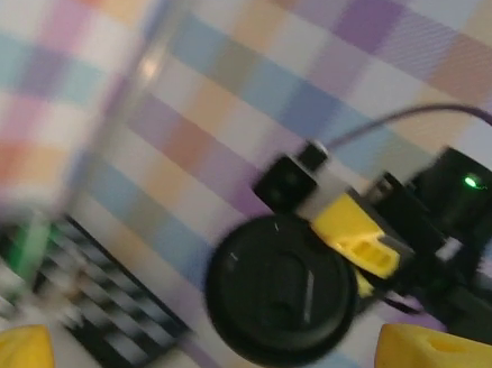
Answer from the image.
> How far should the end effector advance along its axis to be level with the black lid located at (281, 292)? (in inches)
4.6
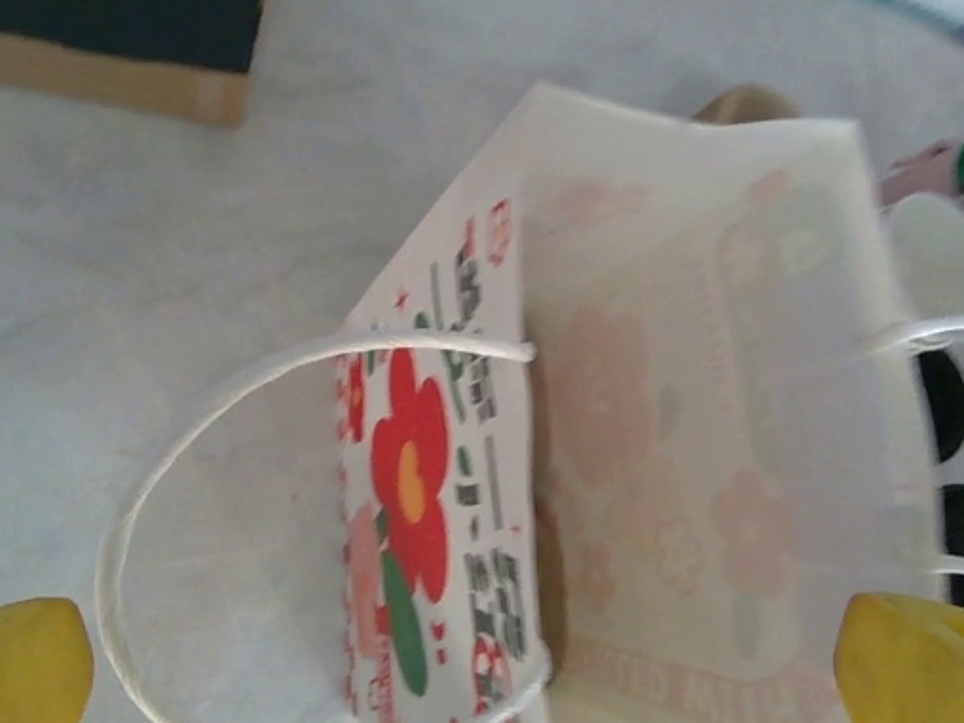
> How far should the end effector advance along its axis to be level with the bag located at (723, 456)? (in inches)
6.8
